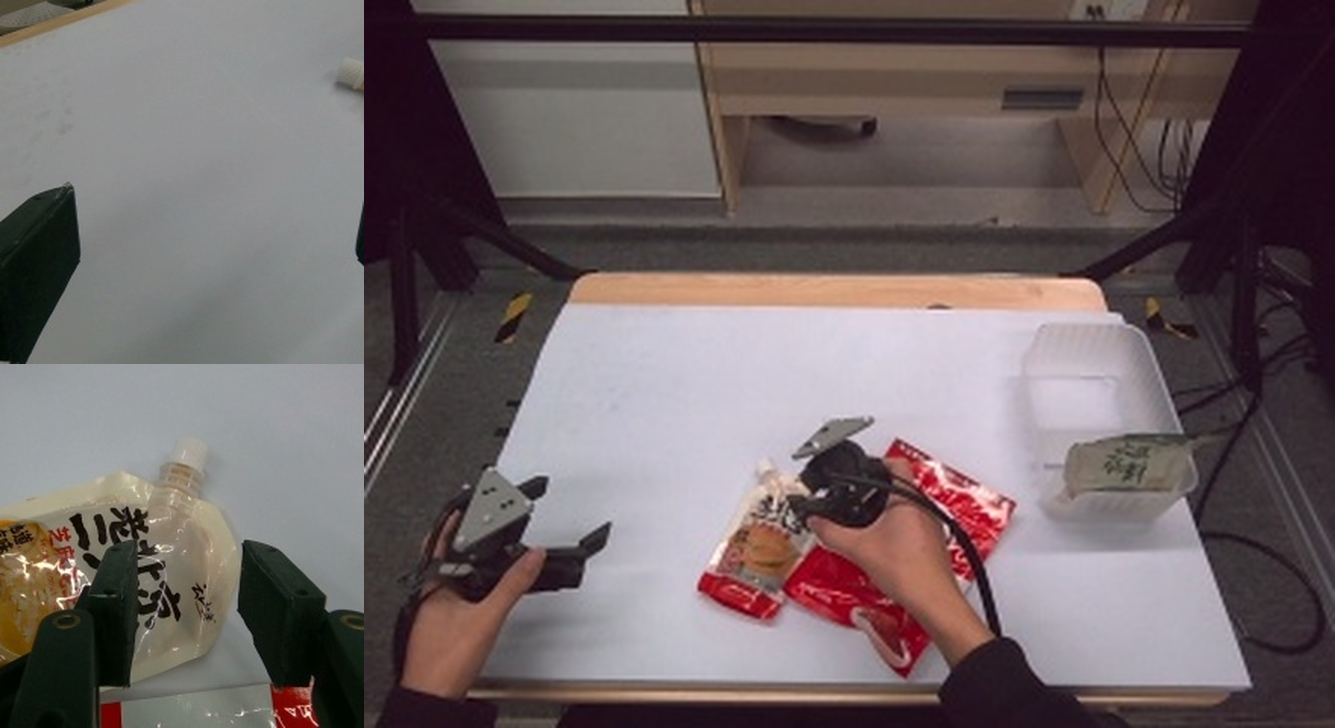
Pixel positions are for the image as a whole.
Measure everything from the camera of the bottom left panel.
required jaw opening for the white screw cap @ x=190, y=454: 1.6 cm.
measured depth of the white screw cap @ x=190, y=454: 15.3 cm.
